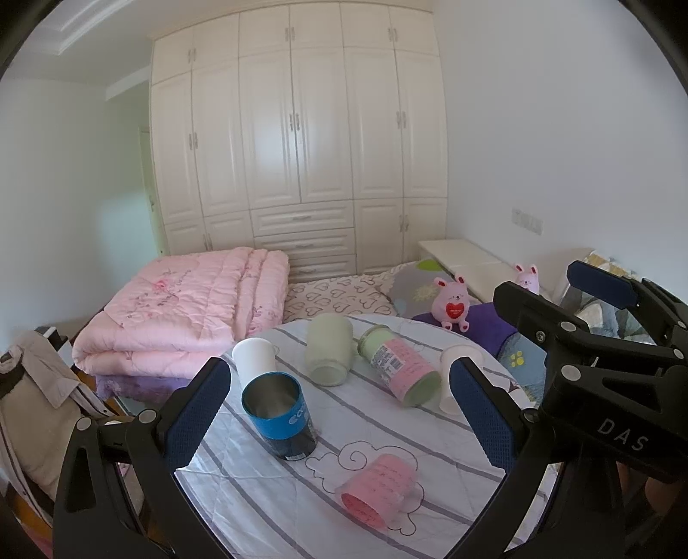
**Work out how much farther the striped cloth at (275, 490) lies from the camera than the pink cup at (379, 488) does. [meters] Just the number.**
0.040

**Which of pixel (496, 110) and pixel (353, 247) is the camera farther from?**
pixel (353, 247)

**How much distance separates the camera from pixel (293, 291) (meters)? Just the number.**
1.634

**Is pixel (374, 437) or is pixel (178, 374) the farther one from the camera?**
pixel (178, 374)

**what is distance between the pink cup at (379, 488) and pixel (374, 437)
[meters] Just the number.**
0.110

